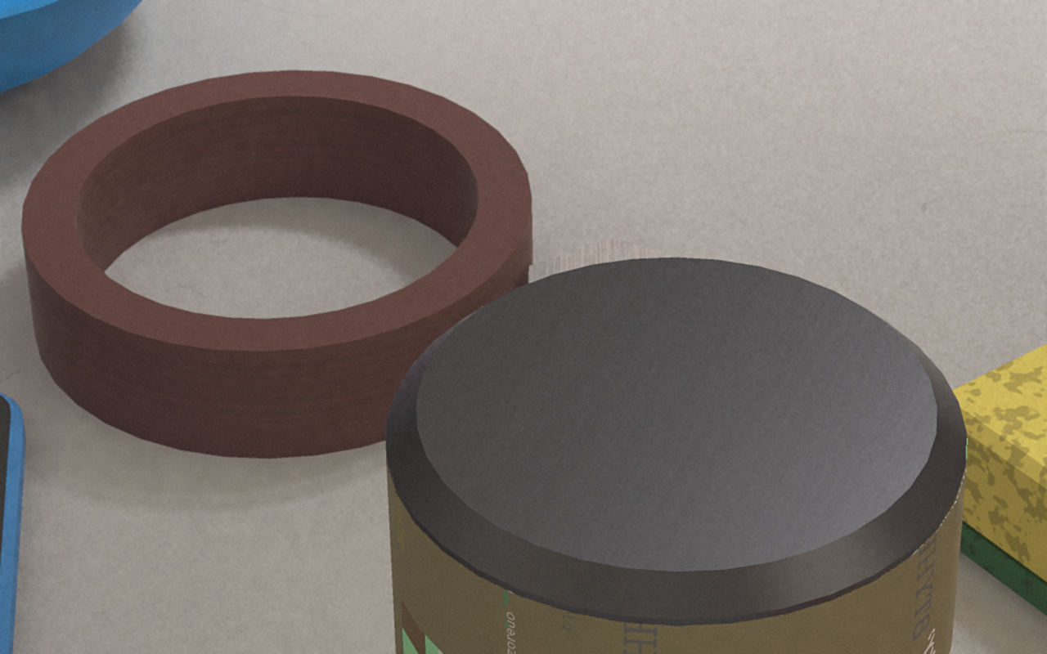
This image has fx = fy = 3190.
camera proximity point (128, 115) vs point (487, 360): point (487, 360)
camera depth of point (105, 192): 61.7 centimetres
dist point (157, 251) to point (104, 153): 2.5 centimetres
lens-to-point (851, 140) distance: 66.0 centimetres
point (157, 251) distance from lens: 63.0 centimetres
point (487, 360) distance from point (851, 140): 26.1 centimetres
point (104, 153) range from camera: 61.5 centimetres
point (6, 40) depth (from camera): 63.3 centimetres
